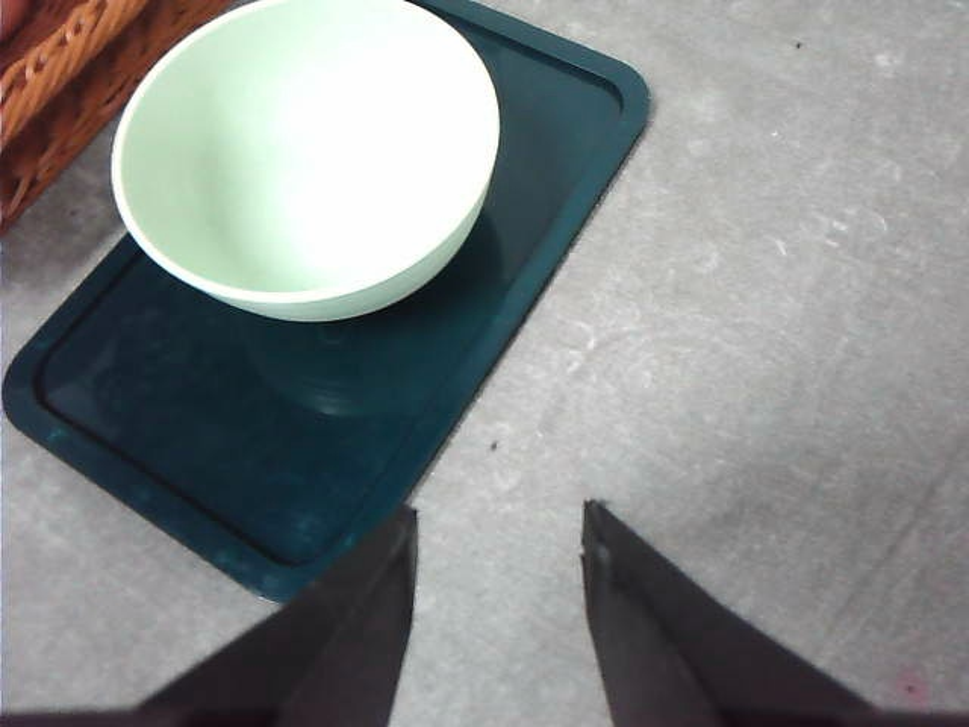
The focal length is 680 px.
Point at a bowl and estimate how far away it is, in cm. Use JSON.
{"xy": [305, 152], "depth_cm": 29.6}
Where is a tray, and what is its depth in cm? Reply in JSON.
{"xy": [264, 438], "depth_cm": 25.9}
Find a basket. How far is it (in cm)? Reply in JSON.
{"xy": [76, 67], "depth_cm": 25.6}
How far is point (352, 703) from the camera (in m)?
0.085
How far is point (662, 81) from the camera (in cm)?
31.9
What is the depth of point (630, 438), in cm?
25.7
